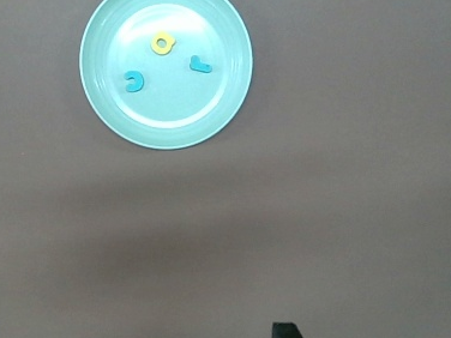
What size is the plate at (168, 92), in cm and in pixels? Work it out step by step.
Actual size ≈ 19.6 cm
Opposite edges: (104, 122), (227, 0)
Size in the image = √((227 − 104)² + (122 − 0)²) = 173 px
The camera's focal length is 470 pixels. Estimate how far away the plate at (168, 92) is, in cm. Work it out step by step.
Distance from the camera = focal length × actual size ÷ size in the image = 470 × 19.6 ÷ 173 = 53.2 cm
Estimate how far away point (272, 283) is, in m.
0.606
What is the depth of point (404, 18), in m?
0.545
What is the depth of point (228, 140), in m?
0.572
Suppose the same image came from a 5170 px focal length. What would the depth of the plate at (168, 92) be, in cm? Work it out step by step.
Distance from the camera = focal length × actual size ÷ size in the image = 5170 × 19.6 ÷ 173 = 585.7 cm
